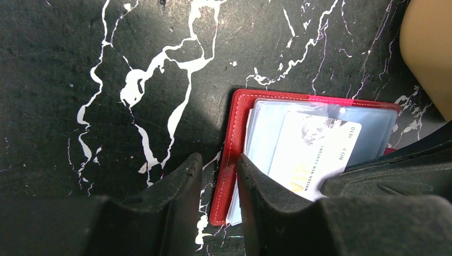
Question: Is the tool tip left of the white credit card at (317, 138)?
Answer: Yes.

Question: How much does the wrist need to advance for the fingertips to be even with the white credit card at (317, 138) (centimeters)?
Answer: 1.5 centimeters.

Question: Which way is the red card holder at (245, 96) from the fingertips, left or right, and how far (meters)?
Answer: Right: 0.017 meters.

